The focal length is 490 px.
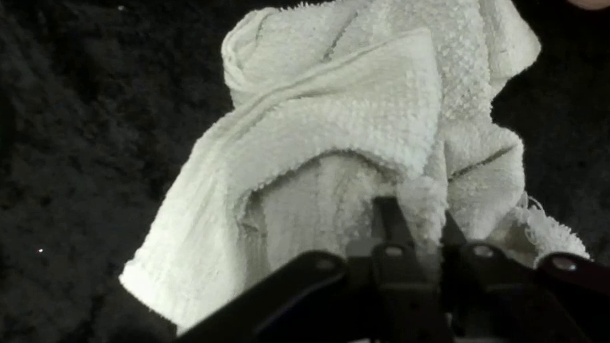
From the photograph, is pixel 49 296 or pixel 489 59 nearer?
pixel 489 59

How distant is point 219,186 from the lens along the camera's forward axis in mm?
192

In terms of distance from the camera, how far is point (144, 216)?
22.6cm

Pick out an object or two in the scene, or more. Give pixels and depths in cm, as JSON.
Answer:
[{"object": "grey cloth", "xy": [347, 75], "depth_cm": 18.3}]

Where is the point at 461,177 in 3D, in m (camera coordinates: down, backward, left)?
(0.002, -0.182, -0.059)

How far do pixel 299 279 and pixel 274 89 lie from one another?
98 millimetres

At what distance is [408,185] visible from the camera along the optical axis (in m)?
0.16

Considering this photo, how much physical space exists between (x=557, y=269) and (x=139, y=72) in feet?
0.60

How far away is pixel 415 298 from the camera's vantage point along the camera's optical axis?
100 mm

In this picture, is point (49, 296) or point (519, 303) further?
point (49, 296)

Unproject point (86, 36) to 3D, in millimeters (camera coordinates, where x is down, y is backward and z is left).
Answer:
(-59, -216, 95)

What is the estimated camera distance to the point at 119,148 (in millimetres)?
222

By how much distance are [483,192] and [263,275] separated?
0.09 metres

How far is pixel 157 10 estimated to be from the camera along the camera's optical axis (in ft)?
0.71

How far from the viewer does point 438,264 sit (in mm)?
142

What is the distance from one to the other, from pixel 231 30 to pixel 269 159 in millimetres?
70

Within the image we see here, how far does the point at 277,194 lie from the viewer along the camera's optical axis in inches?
7.22

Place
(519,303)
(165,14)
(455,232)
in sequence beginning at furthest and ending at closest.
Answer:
(165,14)
(455,232)
(519,303)
